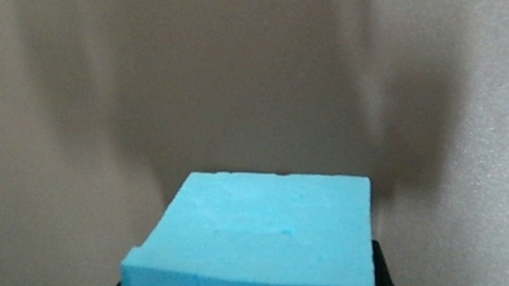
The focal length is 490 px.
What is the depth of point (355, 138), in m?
0.158
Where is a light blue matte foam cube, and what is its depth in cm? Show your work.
Location: (250, 277)
Edges: (123, 282), (373, 282)
Size in pixels = 373 - 123 = 250 px
Actual size ≈ 6.0 cm
Depth = focal length × actual size / size in pixels = 490 × 6.0 / 250 = 11.8 cm
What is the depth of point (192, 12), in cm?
15.6
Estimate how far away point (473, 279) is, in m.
0.163
